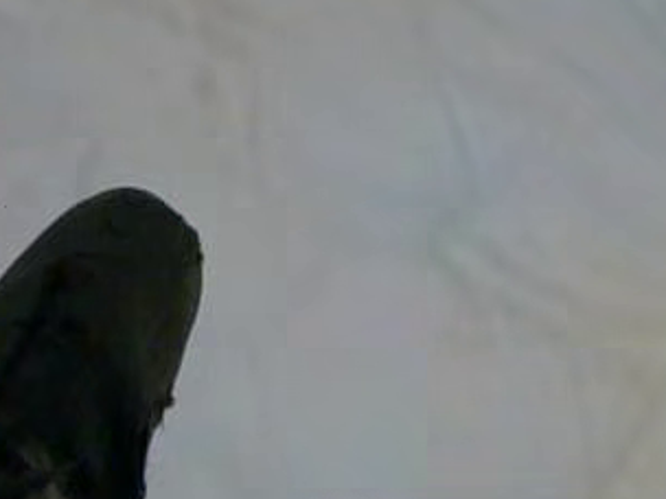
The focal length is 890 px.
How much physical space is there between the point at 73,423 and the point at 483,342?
0.755ft

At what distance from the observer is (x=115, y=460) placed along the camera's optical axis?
0.077 m

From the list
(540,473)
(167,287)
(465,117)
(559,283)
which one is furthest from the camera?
(465,117)

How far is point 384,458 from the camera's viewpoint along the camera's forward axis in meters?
0.266

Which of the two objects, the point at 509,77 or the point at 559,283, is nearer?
the point at 559,283

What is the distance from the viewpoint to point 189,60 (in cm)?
40.9

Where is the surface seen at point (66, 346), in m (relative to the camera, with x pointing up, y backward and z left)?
(-0.007, -0.074, 0.021)

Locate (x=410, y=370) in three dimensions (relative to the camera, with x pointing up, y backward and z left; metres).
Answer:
(-0.038, -0.285, -0.025)

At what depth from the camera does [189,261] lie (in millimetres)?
104

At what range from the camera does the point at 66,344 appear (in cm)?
7.4

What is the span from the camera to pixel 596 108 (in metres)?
0.368

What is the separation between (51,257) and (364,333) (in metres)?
0.215

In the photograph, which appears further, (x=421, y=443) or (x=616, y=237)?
(x=616, y=237)

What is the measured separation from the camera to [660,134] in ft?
1.157

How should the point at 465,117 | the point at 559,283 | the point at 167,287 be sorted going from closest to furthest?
the point at 167,287 < the point at 559,283 < the point at 465,117

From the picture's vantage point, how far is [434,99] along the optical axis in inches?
14.85

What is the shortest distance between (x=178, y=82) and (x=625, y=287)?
21.2cm

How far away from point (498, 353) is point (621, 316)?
0.045 m

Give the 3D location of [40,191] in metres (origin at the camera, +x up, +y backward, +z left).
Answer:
(0.023, -0.351, 0.110)

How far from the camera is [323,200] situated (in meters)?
0.338

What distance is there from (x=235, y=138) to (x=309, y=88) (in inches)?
1.73

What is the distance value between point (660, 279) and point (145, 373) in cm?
25.3
